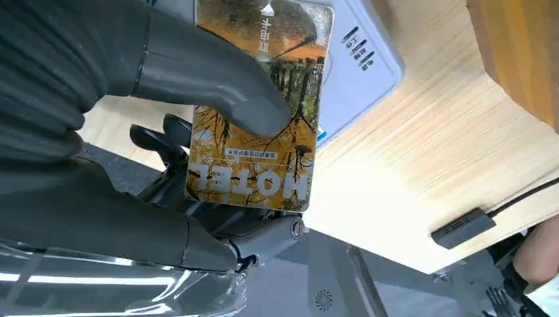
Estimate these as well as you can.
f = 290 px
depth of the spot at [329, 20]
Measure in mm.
113mm.

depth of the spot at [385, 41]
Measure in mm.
134mm.

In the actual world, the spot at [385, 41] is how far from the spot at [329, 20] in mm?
37mm.

